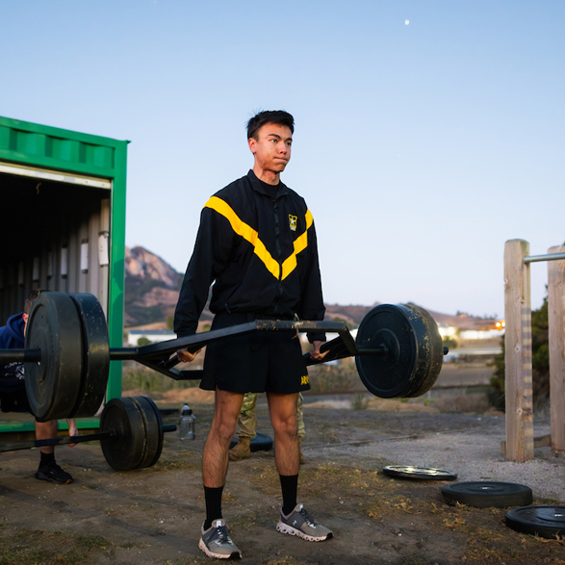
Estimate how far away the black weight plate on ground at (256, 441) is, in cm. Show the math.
Edges: (230, 444), (273, 440)
Physical size: about 36.6 cm
Size in the image = sqrt((273 - 230)^2 + (444 - 440)^2) = 43 px
Focal length: about 620 px
Depth = focal length * physical size / size in the image = 620 * 36.6 / 43 = 527.7 cm
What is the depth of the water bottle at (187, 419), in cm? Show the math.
Edges: (185, 402), (185, 440)
Physical size: about 35.3 cm
Size in the image = 440 - 402 = 38 px
Depth = focal length * physical size / size in the image = 620 * 35.3 / 38 = 575.9 cm
